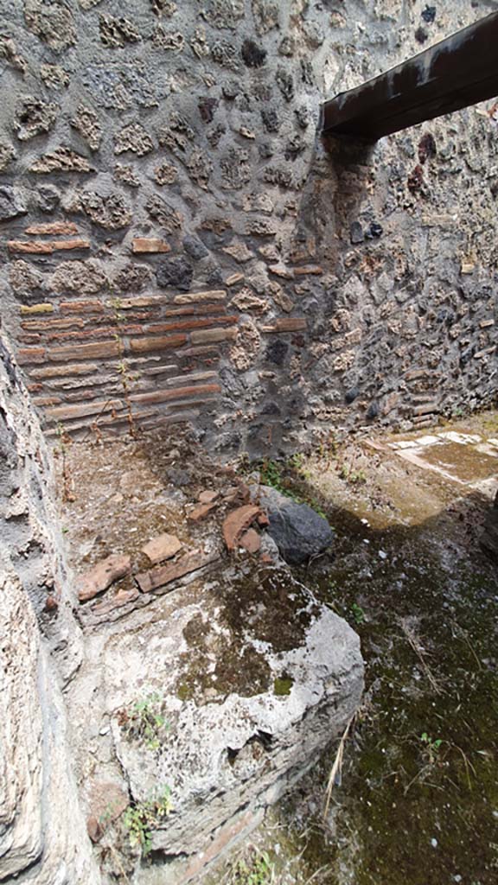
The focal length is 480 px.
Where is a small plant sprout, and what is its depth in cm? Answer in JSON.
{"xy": [147, 818], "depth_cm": 79.3}
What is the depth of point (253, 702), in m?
0.891
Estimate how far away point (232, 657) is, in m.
0.942
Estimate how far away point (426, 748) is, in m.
1.065
